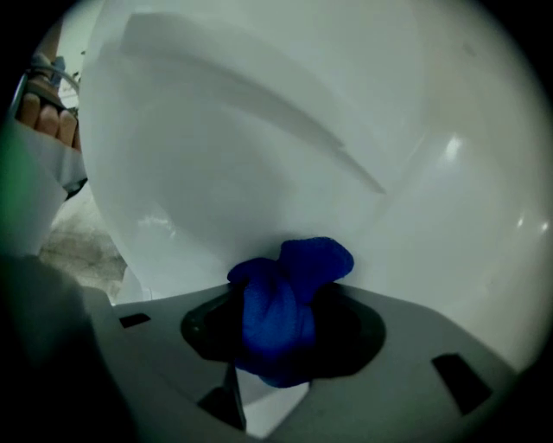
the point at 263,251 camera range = 9cm
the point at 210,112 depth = 7cm
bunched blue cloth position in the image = 285,298
